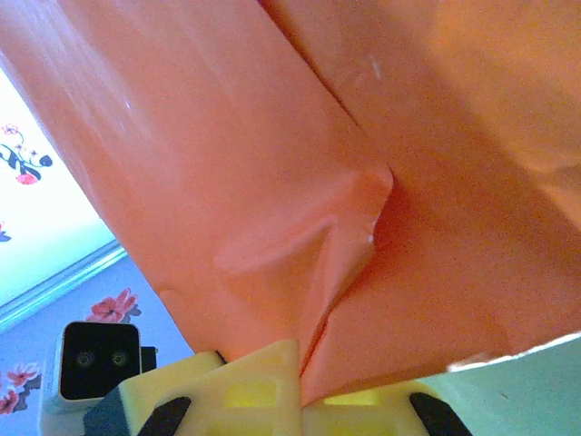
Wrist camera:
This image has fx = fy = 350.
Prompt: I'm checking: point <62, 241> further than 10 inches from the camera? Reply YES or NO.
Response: YES

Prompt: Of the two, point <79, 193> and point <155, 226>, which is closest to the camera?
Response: point <155, 226>

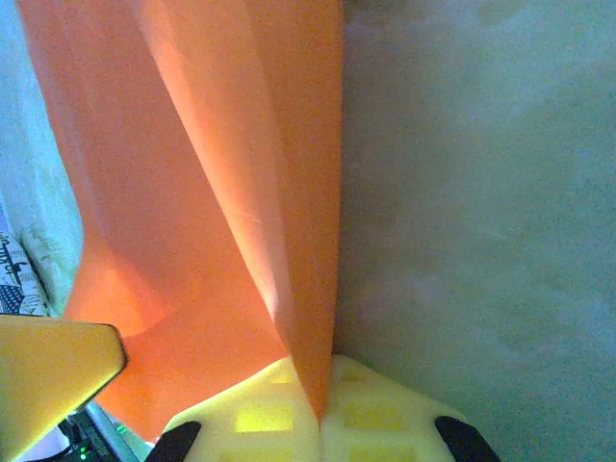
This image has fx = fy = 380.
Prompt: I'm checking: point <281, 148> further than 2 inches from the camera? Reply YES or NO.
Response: YES

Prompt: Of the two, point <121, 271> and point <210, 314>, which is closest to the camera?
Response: point <210, 314>

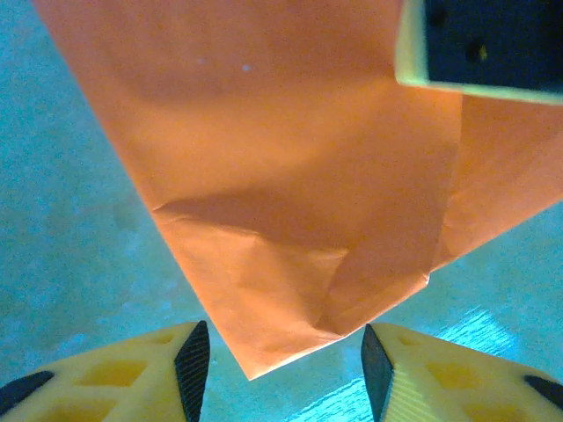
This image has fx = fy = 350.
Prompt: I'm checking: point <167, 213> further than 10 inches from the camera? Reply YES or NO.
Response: NO

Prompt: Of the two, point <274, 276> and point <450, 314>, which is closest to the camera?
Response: point <274, 276>

